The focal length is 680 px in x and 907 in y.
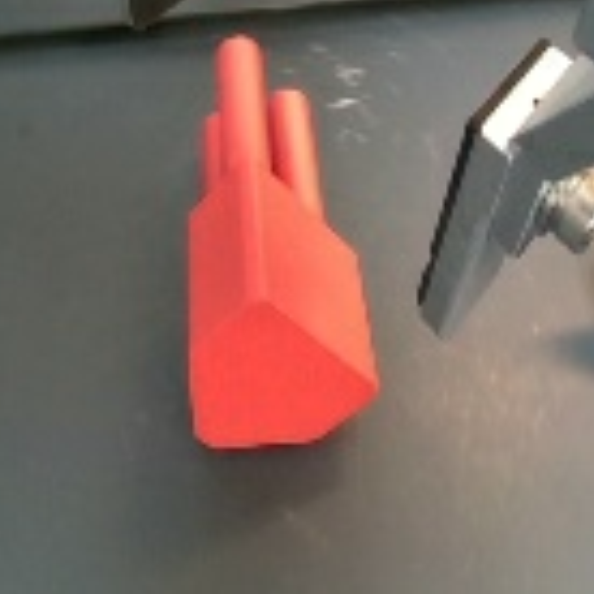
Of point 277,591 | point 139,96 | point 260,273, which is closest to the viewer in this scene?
point 260,273

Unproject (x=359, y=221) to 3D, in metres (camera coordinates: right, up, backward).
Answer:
(0.023, 0.022, -0.258)

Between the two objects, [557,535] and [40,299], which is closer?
[557,535]

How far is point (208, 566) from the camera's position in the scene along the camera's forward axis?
19.7 cm

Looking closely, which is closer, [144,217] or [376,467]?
[376,467]

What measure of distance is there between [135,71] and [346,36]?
9.6 cm

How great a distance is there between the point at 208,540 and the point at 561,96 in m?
0.140

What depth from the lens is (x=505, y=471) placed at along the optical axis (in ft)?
0.711

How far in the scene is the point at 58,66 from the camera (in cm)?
28.8

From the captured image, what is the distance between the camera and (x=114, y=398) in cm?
21.9

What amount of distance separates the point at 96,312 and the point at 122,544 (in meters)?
0.065

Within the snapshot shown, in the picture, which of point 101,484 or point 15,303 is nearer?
point 101,484

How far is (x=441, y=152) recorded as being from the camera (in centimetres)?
27.7

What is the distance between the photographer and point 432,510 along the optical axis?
8.25 inches

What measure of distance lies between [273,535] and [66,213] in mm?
122

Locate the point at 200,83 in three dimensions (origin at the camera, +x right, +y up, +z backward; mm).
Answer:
(-42, 69, -288)

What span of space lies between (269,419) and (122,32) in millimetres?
169

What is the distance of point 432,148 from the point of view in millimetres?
278

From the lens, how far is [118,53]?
0.962ft

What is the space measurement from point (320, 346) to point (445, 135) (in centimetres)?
12.7

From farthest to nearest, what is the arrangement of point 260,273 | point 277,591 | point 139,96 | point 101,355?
point 139,96
point 101,355
point 277,591
point 260,273

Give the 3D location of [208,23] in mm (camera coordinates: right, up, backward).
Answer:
(-40, 94, -302)

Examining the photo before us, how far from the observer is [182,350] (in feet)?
0.748
